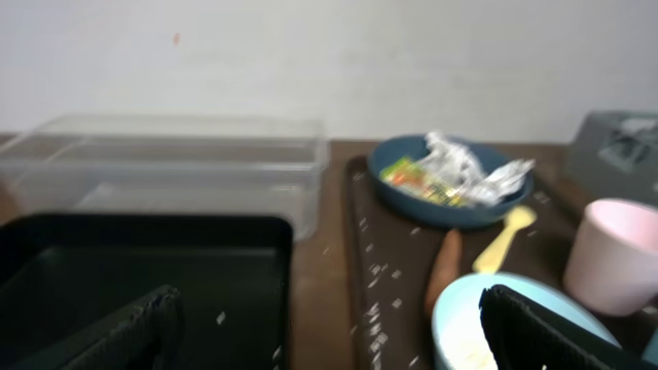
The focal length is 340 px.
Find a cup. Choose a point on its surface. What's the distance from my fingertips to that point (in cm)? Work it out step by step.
Where the fingertips would meet: at (328, 303), depth ≈ 9.5 cm
Cup: at (611, 273), depth ≈ 27.5 cm
Ahead = object depth − fingertip depth = 27.5 − 9.5 = 18.0 cm
Right of the fingertips ≈ 23.4 cm
Down from the fingertips ≈ 4.0 cm
Total distance = √(ahead² + right² + down²) = √(18.0² + 23.4² + 4.0²) = 29.8 cm
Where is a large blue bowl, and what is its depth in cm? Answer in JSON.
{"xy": [442, 216], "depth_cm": 37.0}
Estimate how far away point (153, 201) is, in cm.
33.3
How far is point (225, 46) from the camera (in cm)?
53.7
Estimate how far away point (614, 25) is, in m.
0.552
